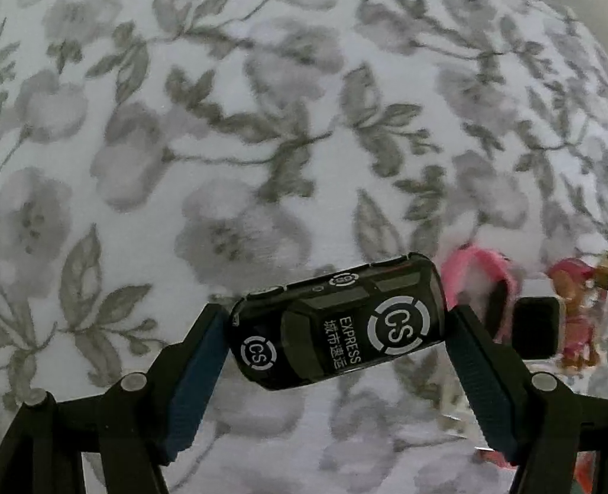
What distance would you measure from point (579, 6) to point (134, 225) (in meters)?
0.544

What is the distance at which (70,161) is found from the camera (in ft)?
0.573

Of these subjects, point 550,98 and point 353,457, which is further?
point 550,98

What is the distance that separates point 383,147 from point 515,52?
0.183 meters

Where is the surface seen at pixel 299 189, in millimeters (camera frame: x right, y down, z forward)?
(-3, -31, 196)

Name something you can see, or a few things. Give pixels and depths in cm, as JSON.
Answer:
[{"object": "floral cloth", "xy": [219, 105], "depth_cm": 19.5}, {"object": "watch", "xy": [537, 329], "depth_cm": 16.9}, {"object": "black toy car", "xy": [340, 330], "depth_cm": 10.0}]

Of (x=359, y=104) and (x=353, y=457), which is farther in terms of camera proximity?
(x=359, y=104)

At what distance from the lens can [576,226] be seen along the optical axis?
22.9 centimetres

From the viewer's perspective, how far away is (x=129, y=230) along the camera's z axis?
17.6 centimetres

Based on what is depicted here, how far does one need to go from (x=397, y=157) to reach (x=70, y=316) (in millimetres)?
209

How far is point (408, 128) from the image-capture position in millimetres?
215

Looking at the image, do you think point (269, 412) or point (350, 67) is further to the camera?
point (350, 67)

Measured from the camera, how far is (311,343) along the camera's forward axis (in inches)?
4.03

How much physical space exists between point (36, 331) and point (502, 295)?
27.2 cm

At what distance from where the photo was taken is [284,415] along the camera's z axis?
176 mm

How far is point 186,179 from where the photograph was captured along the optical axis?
0.186m

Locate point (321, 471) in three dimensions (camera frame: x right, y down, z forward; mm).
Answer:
(7, 124, 173)

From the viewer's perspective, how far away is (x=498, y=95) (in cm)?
23.4
